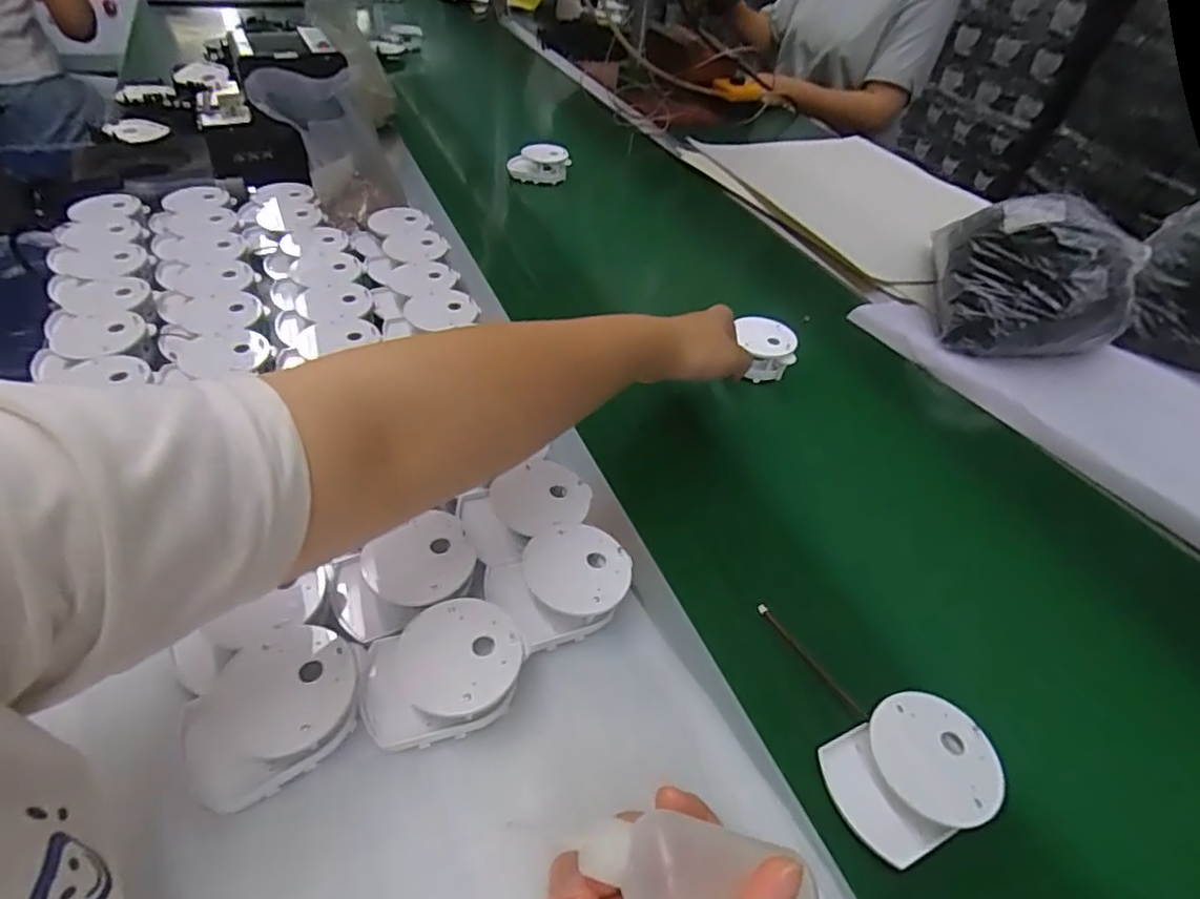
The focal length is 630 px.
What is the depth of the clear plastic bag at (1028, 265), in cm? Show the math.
Opposite edges: (932, 253), (1149, 253)
Real size ≈ 22.6 cm
Apparent size = 1149 − 932 = 217 px
Depth = focal length × real size / apparent size = 630 × 22.6 / 217 = 65.6 cm
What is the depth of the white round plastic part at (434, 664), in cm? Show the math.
Opposite edges: (365, 674), (519, 674)
Real size ≈ 8.2 cm
Apparent size = 519 − 365 = 154 px
Depth = focal length × real size / apparent size = 630 × 8.2 / 154 = 33.5 cm
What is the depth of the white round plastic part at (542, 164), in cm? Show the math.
Opposite edges: (506, 163), (571, 163)
Real size ≈ 9.1 cm
Apparent size = 571 − 506 = 65 px
Depth = focal length × real size / apparent size = 630 × 9.1 / 65 = 88.2 cm
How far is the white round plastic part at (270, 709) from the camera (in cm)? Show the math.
Opposite edges: (186, 769), (358, 654)
Real size ≈ 10.3 cm
Apparent size = √((358 − 186)² + (769 − 654)²) = 207 px
Depth = focal length × real size / apparent size = 630 × 10.3 / 207 = 31.3 cm
